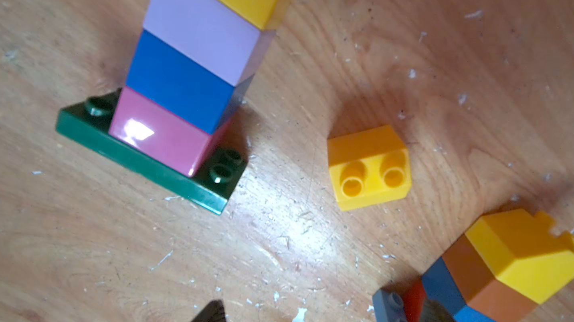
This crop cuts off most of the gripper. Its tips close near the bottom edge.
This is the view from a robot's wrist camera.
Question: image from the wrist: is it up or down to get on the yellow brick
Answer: up

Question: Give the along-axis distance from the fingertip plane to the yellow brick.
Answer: 3.2 centimetres

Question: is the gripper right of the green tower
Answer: yep

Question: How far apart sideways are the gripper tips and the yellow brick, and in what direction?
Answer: right by 1.9 centimetres

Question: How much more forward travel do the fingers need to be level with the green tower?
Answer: 2.9 centimetres

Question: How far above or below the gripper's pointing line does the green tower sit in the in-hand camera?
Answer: up by 6.5 centimetres

